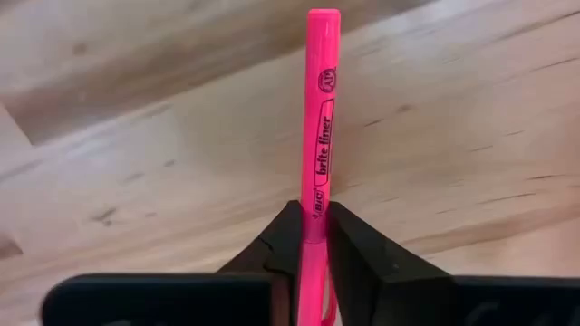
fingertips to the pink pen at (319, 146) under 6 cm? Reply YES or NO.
YES.
